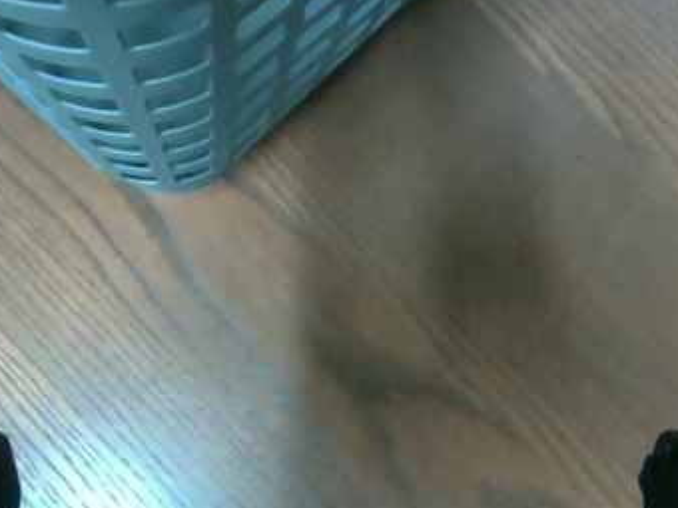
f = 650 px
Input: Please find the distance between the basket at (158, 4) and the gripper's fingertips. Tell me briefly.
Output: 4.7 inches, roughly.
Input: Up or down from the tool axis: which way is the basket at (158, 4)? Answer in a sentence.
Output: Move up.
